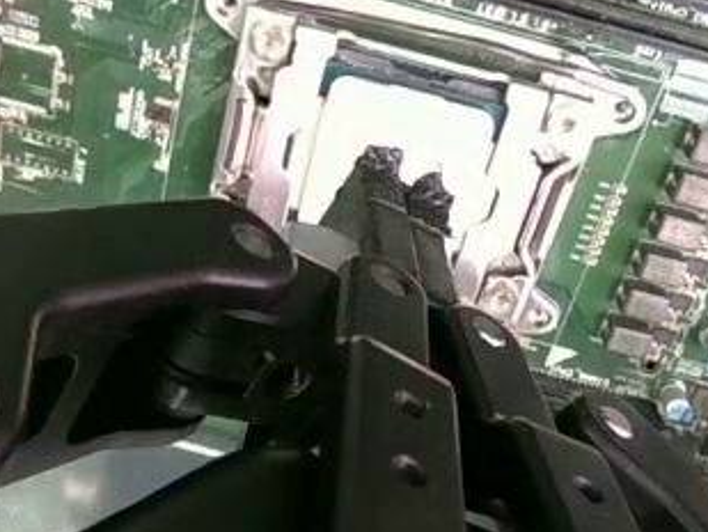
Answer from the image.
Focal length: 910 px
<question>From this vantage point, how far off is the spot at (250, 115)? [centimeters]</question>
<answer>21.3 cm.</answer>
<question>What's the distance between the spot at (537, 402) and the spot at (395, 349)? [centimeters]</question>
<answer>2.2 cm.</answer>
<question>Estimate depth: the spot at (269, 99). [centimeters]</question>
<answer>21.3 cm.</answer>
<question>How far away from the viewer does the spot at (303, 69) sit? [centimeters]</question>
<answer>20.6 cm.</answer>
